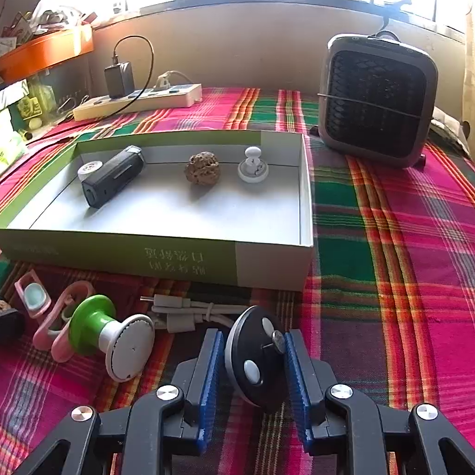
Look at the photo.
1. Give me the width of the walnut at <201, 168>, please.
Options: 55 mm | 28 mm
28 mm
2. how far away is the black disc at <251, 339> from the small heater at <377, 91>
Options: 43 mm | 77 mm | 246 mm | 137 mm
246 mm
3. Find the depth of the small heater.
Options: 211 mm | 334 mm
211 mm
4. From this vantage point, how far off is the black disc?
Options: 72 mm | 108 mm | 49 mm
108 mm
